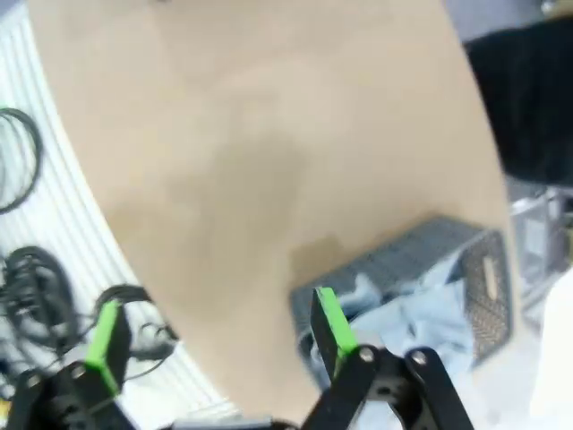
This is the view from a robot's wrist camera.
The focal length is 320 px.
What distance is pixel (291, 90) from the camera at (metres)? 0.40
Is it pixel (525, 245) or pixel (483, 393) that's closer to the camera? pixel (483, 393)
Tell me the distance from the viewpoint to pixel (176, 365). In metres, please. 0.62
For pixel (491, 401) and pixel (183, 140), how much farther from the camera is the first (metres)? 0.86
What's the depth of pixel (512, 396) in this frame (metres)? 1.22
